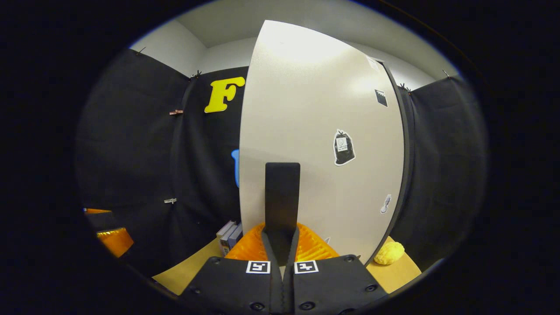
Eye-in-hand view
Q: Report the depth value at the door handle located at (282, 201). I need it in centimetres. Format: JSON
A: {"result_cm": 11}
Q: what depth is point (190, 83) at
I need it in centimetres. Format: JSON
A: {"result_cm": 82}
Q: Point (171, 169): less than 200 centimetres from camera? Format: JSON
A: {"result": true}
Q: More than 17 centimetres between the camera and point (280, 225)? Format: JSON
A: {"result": false}
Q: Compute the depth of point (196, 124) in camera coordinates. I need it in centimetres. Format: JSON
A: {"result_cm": 81}
